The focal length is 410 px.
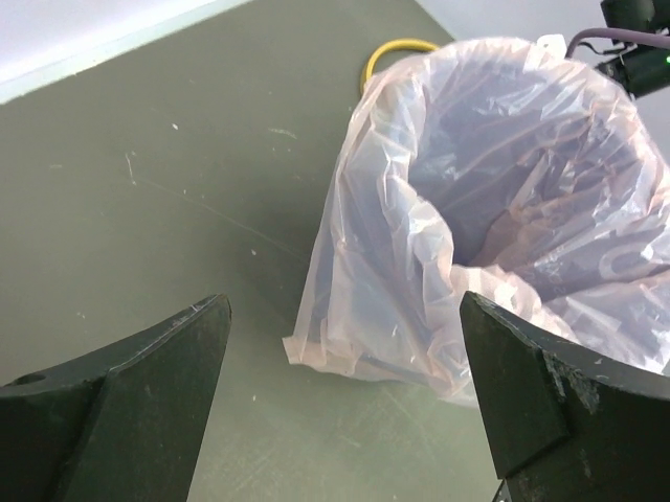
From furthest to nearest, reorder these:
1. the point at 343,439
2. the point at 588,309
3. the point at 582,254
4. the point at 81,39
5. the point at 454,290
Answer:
the point at 81,39, the point at 343,439, the point at 582,254, the point at 588,309, the point at 454,290

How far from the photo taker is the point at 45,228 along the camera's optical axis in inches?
16.10

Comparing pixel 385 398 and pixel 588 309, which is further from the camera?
pixel 385 398

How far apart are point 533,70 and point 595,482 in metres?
0.318

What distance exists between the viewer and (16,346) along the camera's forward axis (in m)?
0.366

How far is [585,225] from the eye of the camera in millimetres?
321

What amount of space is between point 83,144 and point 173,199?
114 millimetres

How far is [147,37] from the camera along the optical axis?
1.740ft

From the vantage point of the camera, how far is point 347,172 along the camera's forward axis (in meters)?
0.239

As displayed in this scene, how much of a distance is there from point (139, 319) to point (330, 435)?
231 mm

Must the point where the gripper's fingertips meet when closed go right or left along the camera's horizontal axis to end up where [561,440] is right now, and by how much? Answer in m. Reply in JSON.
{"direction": "right", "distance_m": 0.043}

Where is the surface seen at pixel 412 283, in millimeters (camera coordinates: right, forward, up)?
(39, 218, -17)

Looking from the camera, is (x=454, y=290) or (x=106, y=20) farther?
(x=106, y=20)

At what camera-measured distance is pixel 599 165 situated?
333 millimetres

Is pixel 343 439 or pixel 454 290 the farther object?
pixel 343 439

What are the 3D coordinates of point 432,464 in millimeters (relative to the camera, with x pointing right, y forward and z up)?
(105, 461, -242)

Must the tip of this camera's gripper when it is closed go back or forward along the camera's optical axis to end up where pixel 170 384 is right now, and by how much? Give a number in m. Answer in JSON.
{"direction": "back", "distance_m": 0.048}

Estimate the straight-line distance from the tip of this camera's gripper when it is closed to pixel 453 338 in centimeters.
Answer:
8.9

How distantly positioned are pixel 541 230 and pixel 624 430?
31.8cm

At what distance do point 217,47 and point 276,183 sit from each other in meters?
0.222

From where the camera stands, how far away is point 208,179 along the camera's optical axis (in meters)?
0.491

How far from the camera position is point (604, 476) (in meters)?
0.069

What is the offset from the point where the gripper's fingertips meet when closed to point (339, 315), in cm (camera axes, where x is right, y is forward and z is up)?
(-0.1, 11.1, -2.1)

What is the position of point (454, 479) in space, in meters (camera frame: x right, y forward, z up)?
(0.131, 0.464, -0.261)

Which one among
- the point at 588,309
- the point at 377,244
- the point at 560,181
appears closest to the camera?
the point at 377,244

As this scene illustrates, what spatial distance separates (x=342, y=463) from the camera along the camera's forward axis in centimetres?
42.9

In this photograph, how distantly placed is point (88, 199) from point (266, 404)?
289 millimetres
